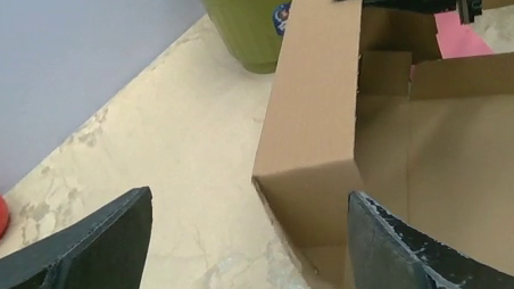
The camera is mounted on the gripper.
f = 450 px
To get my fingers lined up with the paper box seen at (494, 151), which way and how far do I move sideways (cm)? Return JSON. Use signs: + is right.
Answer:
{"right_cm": 20.6}
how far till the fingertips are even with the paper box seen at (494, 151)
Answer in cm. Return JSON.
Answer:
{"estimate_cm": 16.2}
